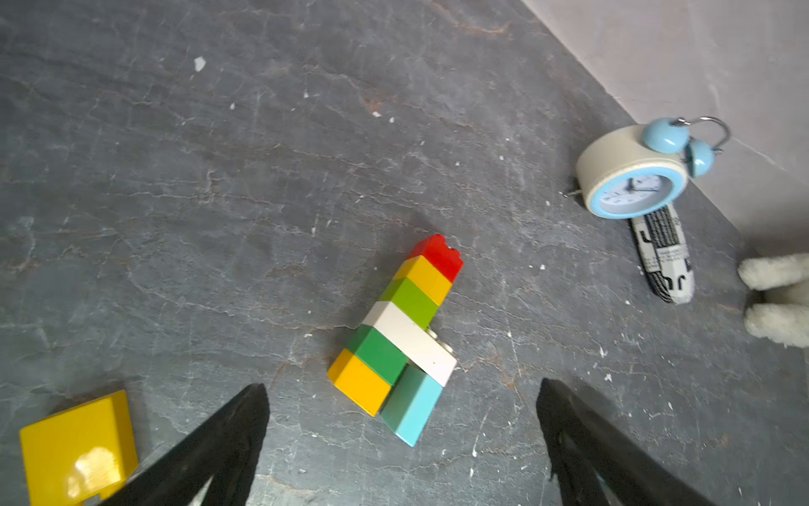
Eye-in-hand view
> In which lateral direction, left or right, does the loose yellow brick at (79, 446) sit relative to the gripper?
Left
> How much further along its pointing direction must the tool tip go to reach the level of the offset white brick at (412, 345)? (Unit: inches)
3.0 inches
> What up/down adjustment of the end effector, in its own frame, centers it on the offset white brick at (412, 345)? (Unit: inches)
Down 2.2 inches
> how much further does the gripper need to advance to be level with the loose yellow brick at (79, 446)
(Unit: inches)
0.6 inches
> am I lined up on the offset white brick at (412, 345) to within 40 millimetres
No
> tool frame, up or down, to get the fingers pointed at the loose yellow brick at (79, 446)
Down
